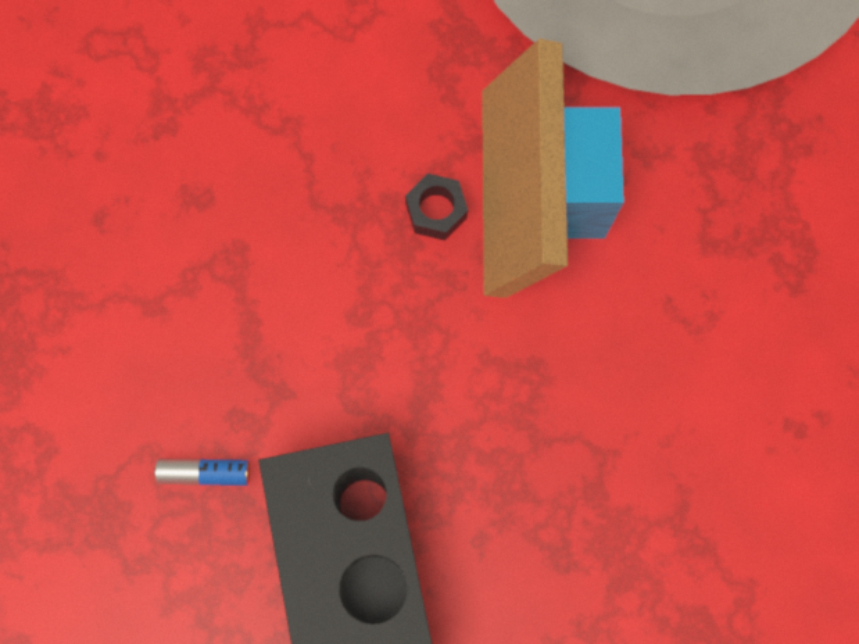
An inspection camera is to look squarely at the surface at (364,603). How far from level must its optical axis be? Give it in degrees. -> 90 degrees
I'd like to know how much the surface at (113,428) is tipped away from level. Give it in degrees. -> 0 degrees
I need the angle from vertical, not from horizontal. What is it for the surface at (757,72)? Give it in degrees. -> 80 degrees
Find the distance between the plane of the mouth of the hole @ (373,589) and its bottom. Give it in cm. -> 3.2 cm
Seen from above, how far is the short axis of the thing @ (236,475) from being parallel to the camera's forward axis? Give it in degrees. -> 1 degree
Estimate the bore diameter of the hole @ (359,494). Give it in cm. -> 2.7 cm
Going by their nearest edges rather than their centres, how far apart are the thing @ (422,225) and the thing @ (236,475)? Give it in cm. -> 16.1 cm
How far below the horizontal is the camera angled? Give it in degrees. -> 77 degrees
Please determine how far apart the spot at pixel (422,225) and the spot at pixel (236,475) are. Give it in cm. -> 17.4 cm
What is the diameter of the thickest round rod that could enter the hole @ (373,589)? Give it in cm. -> 3.4 cm
